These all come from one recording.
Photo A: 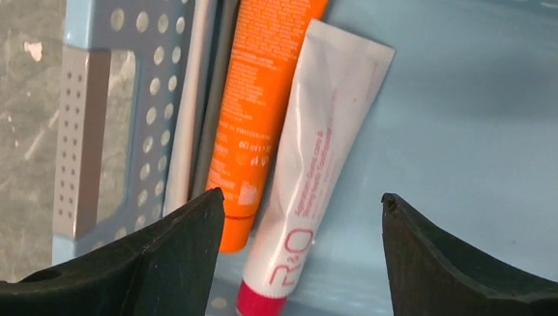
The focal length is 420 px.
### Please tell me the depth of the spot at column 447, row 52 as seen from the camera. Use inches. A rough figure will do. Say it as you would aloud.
eight inches

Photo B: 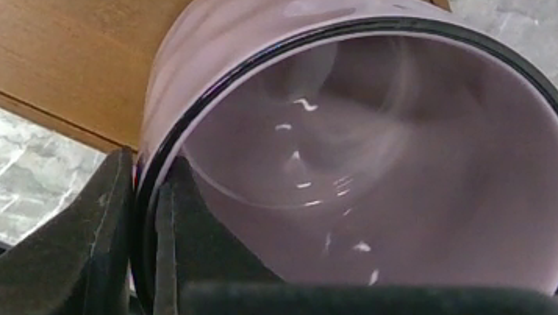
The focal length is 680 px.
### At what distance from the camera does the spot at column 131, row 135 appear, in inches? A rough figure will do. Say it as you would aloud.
eight inches

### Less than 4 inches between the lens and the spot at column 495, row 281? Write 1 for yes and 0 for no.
0

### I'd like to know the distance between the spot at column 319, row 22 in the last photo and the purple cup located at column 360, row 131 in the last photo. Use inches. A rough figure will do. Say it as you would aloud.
three inches

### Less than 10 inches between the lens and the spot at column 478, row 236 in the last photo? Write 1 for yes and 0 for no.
1

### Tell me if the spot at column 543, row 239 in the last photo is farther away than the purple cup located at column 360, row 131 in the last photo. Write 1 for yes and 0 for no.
0

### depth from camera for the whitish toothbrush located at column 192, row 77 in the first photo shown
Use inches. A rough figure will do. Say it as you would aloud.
eight inches

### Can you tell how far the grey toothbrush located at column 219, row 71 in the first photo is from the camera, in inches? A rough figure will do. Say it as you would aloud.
nine inches

